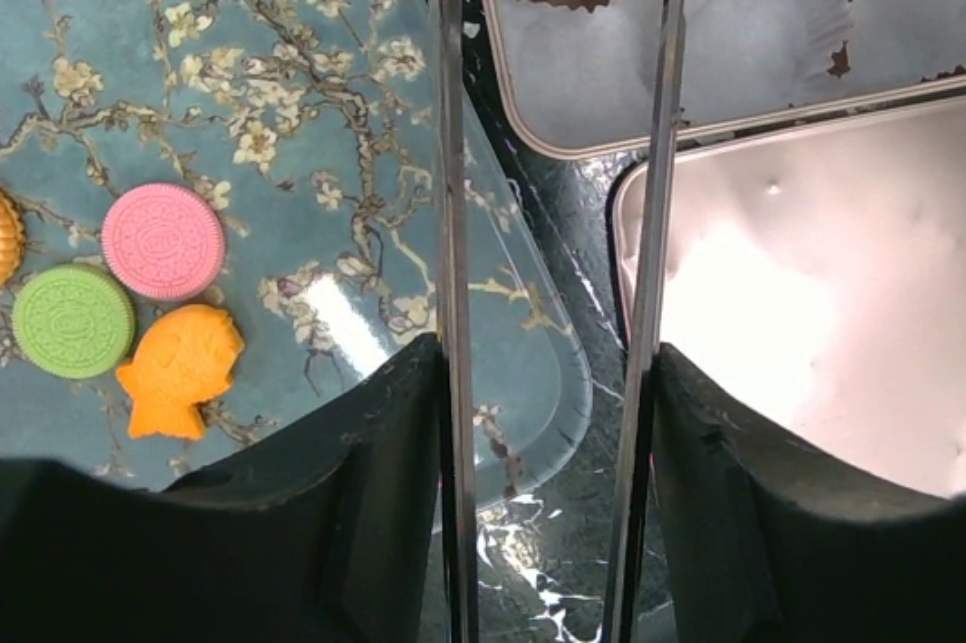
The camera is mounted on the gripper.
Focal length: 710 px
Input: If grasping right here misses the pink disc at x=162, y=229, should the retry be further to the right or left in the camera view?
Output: left
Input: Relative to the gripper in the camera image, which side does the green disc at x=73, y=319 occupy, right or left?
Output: left
